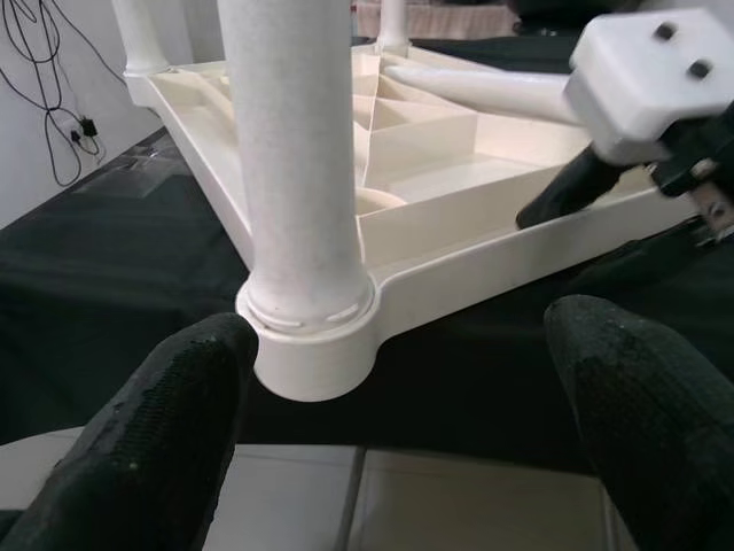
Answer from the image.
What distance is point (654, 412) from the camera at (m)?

0.066 metres.

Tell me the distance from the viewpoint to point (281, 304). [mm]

178 millimetres.

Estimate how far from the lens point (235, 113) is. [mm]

154 millimetres.

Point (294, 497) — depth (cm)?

84.6 centimetres.

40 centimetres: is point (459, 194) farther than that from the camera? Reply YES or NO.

NO.

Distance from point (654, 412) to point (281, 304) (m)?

0.135 metres.

